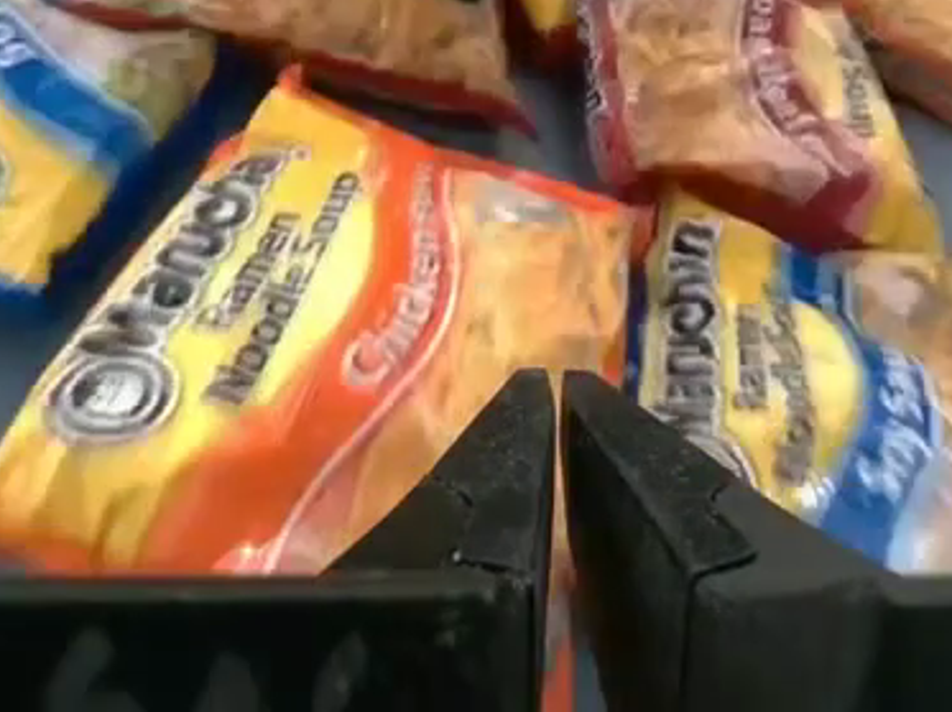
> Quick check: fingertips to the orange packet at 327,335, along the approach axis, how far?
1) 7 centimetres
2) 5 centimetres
2) 5 centimetres
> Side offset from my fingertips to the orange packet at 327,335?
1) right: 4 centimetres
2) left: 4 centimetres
2) left: 4 centimetres
